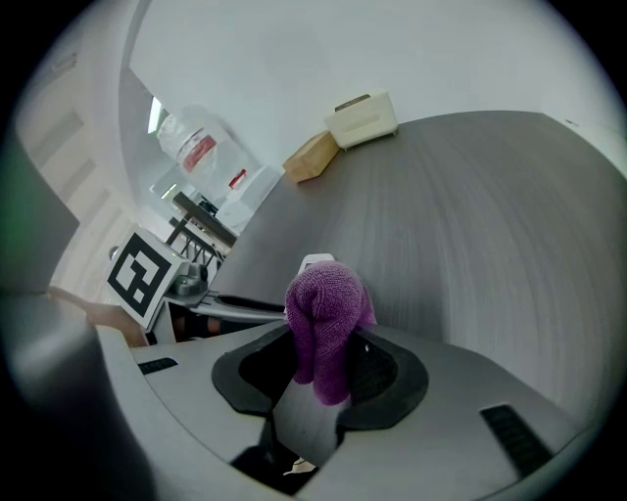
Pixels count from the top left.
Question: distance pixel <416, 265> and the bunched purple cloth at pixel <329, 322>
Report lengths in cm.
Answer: They're about 12.3 centimetres apart.

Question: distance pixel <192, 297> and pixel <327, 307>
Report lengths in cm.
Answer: They're about 13.7 centimetres apart.

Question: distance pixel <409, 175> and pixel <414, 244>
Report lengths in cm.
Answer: They're about 15.6 centimetres apart.

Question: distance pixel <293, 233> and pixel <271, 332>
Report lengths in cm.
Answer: They're about 25.2 centimetres apart.

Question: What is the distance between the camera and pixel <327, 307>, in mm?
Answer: That's 80 millimetres.

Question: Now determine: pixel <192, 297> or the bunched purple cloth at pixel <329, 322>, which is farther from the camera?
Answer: My answer is pixel <192, 297>.

